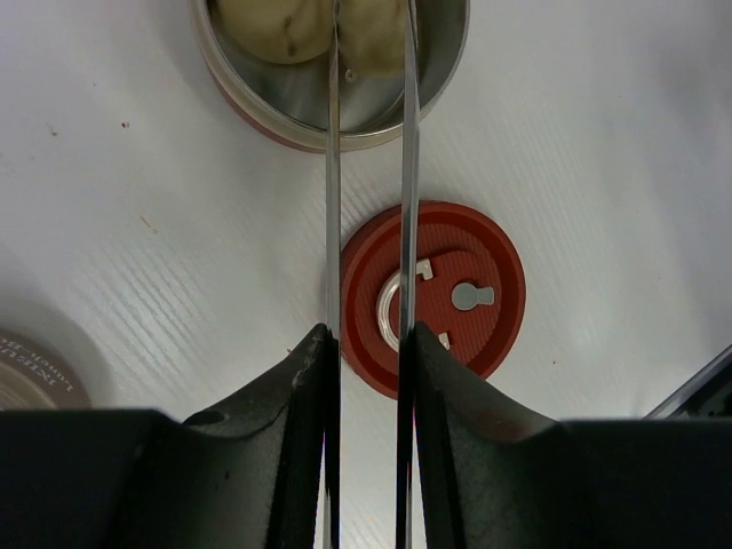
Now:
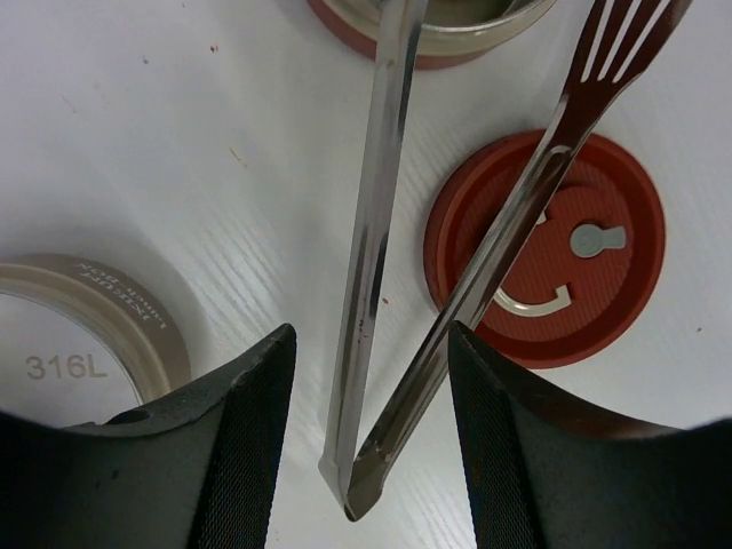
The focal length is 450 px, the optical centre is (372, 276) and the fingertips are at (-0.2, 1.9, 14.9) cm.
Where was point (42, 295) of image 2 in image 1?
out of view
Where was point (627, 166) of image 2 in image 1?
[495, 234]
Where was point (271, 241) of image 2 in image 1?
[181, 300]
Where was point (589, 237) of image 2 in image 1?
[466, 293]
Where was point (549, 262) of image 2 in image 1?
[434, 312]
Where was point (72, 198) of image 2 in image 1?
out of view
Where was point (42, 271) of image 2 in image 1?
out of view
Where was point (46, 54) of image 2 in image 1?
out of view
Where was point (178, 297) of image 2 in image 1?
[85, 357]
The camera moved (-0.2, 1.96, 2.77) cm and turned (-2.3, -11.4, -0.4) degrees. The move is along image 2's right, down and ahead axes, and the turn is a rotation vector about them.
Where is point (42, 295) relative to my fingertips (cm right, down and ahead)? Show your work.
Match in image 1: out of view, so can't triangulate
Depth by eye ≈ 16.0 cm
Right of the camera ≈ -11.9 cm
Down from the camera ≈ 0.7 cm
From the fingertips = (right, down, depth) − fingertips = (-11.9, 0.7, 16.0) − (-0.2, 1.9, 14.9) = (-11.7, -1.2, 1.1) cm
Between the fingers? no
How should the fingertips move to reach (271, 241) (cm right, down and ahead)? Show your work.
Match in image 1: (181, 300)
Lens distortion: small
Without the rotation = (181, 300) rotated by (2.3, 11.4, 0.4) degrees = (280, 280)
Shift in y = 280 − 241 = 39 px
Pixels from centre = 280 − 276 = 4 px
Depth = (focal length × move down − pixels from centre × move ahead) / shift = (450 × 1.96 − 4 × 2.77) / 39 = (882 − 11.08) / 39 = 870.92 / 39 = 22.3 cm
Right of the camera = (x − centre x) × depth / focal length = (271 − 372) × 22.3 / 450 = -5.0 cm
Down from the camera = (y − centre y) × depth / focal length = (241 − 276) × 22.3 / 450 = -1.7 cm
From the fingertips = (right, down, depth) − fingertips = (-5.0, -1.7, 22.3) − (-0.2, 1.9, 14.9) = (-4.8, -3.6, 7.4) cm
Between the fingers? no
